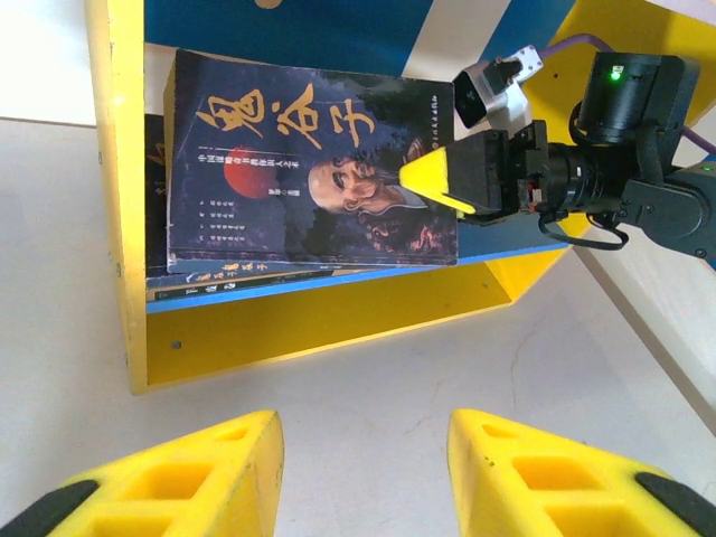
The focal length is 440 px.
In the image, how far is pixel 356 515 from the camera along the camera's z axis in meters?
0.39

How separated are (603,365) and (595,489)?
2.183 feet

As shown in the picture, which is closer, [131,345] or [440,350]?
[131,345]

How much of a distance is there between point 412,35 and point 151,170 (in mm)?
471

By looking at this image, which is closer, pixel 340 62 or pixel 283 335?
pixel 283 335

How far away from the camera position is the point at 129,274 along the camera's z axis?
0.895 feet

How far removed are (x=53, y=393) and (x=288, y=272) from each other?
23.5 cm

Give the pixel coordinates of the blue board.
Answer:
(369, 271)

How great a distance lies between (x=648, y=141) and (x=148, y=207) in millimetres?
356

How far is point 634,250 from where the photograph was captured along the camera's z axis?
778 mm

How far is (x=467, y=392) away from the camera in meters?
0.52

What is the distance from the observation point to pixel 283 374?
0.46m

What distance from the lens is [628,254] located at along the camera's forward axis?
78.8 cm

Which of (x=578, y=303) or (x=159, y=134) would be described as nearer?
(x=159, y=134)

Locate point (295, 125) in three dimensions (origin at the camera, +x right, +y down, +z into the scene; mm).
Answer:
(-45, -101, 313)

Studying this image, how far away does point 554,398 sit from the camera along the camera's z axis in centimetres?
56.1

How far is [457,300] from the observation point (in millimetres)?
600

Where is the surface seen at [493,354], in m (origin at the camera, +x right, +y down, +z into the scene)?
(0.177, 0.113, 0.574)
